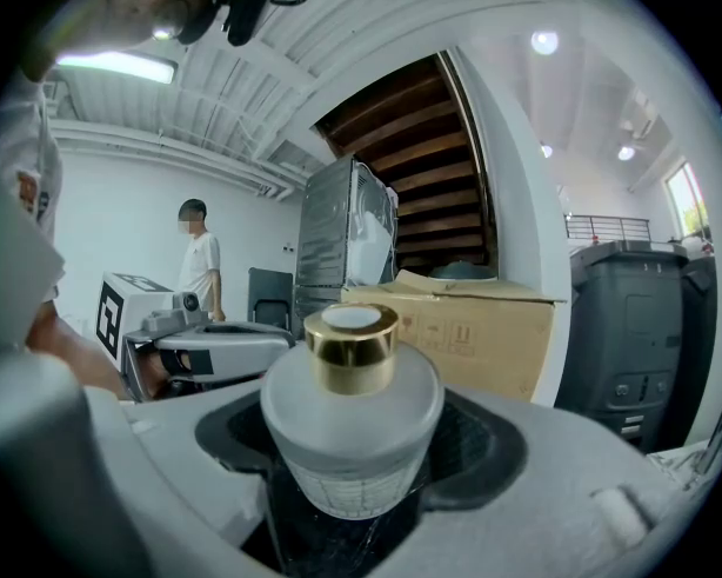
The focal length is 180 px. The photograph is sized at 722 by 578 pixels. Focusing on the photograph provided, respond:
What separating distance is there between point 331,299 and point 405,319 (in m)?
0.655

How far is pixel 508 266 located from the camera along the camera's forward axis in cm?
119.0

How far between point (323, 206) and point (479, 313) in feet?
3.592

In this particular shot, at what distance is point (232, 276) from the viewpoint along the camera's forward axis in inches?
79.78

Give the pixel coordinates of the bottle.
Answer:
[352, 426]

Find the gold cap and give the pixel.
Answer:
(352, 333)

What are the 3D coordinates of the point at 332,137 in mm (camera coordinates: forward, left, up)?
(1531, 302, 1620)

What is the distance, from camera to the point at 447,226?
199.2 cm

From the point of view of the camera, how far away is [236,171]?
5.710ft

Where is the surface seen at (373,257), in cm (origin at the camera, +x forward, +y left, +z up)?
(106.1, -7.5, 19.3)

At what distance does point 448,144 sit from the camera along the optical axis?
4.082ft

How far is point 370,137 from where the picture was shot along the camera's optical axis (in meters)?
1.464

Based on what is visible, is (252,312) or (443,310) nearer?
(443,310)

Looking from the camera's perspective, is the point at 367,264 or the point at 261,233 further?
the point at 261,233

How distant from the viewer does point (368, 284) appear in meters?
1.035

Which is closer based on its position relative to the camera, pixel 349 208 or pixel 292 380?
pixel 292 380

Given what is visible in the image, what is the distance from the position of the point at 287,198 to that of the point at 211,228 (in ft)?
4.347

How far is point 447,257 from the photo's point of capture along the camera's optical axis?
2.522 m

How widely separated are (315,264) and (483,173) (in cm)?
197.7
